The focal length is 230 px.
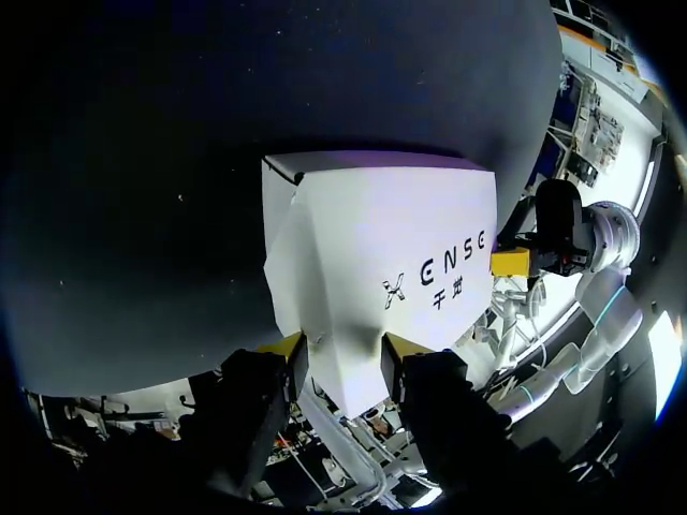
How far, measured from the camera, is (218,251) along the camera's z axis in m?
0.116

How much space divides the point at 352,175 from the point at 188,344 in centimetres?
17.8

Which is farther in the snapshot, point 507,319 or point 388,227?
point 507,319

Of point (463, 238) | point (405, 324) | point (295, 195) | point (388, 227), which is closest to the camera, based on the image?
point (295, 195)

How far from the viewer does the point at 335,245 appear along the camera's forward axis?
8.9cm

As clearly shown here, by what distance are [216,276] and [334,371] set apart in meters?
0.091

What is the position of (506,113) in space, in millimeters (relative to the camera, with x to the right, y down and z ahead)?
(210, -182, 198)

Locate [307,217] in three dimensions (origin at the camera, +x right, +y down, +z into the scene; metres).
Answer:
(-0.014, -0.013, 0.082)

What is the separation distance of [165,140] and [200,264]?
74mm

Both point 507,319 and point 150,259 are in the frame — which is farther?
point 507,319

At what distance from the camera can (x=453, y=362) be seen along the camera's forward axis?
77 mm

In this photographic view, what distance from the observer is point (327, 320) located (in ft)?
0.321

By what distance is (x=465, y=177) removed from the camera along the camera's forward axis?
13.8cm

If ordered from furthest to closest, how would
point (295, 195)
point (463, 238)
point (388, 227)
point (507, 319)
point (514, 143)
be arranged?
point (507, 319) > point (514, 143) > point (463, 238) > point (388, 227) > point (295, 195)

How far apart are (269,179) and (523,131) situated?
0.426 meters

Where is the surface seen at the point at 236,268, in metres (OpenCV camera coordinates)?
(-0.068, 0.011, 0.132)

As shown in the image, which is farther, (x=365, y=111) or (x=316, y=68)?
(x=365, y=111)

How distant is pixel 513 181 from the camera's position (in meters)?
0.371

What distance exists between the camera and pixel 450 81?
12.6 cm

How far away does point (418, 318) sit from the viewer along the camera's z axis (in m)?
0.136

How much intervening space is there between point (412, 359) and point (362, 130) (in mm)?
124

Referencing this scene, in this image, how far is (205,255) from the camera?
0.113 meters

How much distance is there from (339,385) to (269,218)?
0.102m
